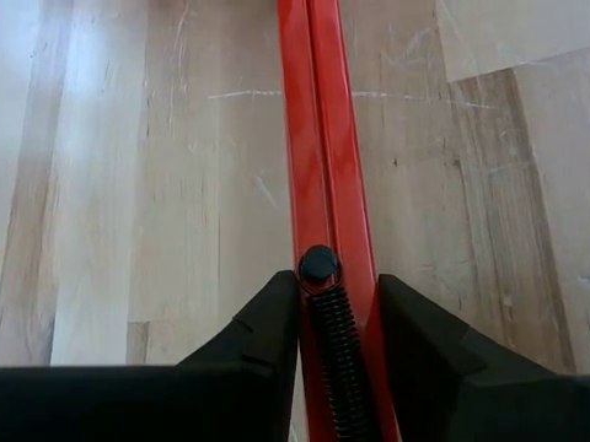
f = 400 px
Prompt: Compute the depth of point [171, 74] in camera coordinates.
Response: 0.186m from the camera.

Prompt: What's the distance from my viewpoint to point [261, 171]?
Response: I'd say 0.153m.

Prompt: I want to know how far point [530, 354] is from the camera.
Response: It's roughly 0.102m from the lens.

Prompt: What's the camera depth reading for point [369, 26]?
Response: I'd say 0.148m.

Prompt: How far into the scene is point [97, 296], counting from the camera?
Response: Depth: 0.175m.

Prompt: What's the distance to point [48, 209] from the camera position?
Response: 0.202m from the camera.

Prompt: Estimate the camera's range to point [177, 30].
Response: I'd estimate 0.192m.

